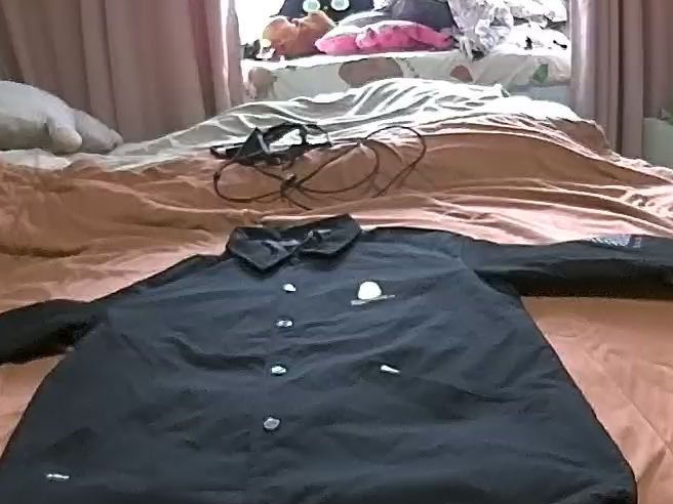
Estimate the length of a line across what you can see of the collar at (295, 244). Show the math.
True size ≈ 18.2 cm
Endpoints: (228, 252), (358, 237)
Size in pixels = √((358 - 228)² + (252 - 237)²) = 131 px
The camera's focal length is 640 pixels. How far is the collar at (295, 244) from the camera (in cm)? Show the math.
Depth = focal length · true size / size in pixels = 640 · 18.2 / 131 = 88.9 cm
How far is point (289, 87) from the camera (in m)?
1.82
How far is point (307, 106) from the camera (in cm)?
156.7
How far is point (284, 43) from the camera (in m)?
2.03
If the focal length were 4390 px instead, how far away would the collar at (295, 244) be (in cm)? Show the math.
Depth = focal length · true size / size in pixels = 4390 · 18.2 / 131 = 609.9 cm
